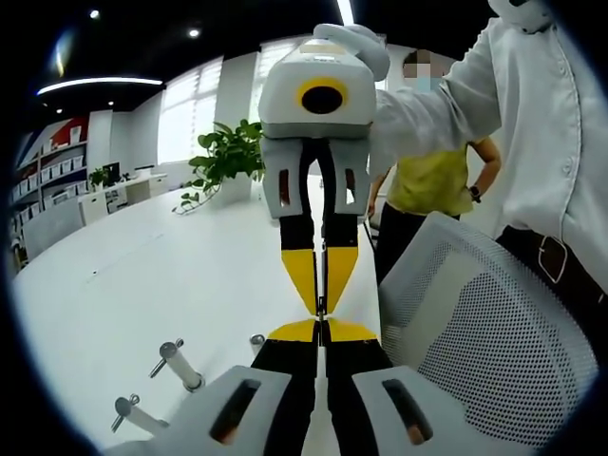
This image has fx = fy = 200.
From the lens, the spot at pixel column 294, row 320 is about 25 cm away.
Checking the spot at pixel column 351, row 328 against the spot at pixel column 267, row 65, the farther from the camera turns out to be the spot at pixel column 267, row 65.
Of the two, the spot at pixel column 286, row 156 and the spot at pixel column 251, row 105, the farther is the spot at pixel column 251, row 105.
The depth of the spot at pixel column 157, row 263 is 32 cm.
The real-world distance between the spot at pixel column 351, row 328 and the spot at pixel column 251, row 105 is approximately 288 cm.
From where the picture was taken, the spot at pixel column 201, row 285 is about 29 cm away.
